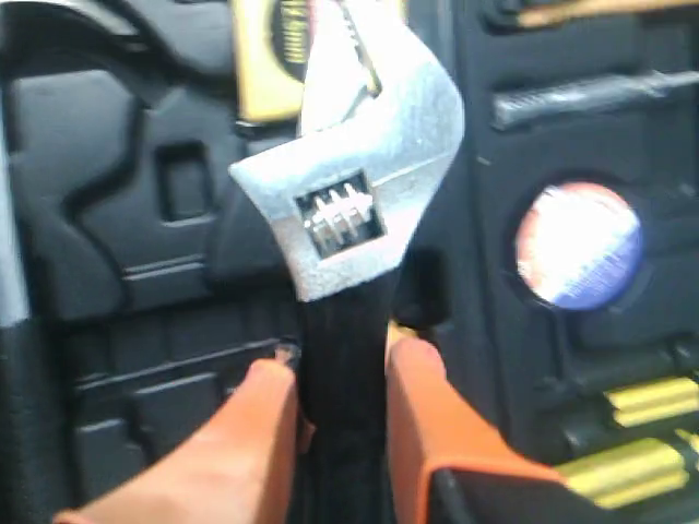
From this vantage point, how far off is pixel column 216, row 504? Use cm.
6.1
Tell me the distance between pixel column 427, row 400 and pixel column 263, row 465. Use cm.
3.1
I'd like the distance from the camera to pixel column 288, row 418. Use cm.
9.7
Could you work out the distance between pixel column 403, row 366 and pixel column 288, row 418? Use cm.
2.4
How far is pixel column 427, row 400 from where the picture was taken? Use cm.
9.2
